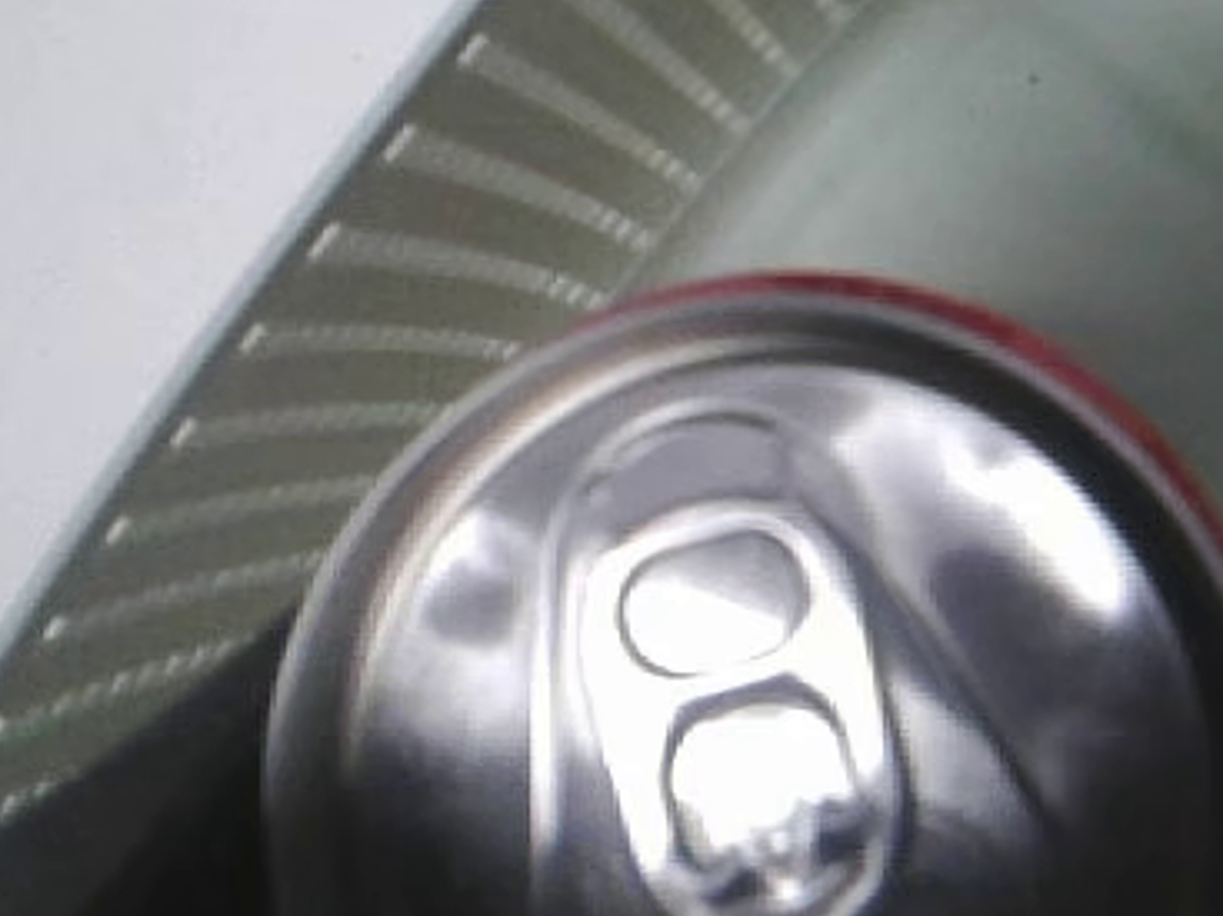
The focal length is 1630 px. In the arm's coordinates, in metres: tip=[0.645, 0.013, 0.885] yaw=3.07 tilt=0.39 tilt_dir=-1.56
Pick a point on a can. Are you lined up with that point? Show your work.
Can: pixel (781, 707)
Where the gripper would land: (860, 687)
Offset right in the image ≈ -0.003 m
Offset up in the image ≈ 0.007 m
Image right, in the arm's axes = (cos(yaw), sin(yaw)) = (cos(3.07), sin(3.07)) = (-0.997, 0.072)
Image up, in the arm's axes = (-sin(yaw), cos(yaw)) = (-0.072, -0.997)
Move = offset right × image right + offset up × image up = -0.003 × (-0.997, 0.072) + 0.007 × (-0.072, -0.997) = (0.002, -0.007) m
New position = tip + move = (0.645, 0.013) + (0.002, -0.007) = (0.647, 0.006) m
Length of the move = √(0.002² + (-0.007)²) = 0.007 m
Lined up (within 0.02 m)? 0.007 < 0.02, so yes
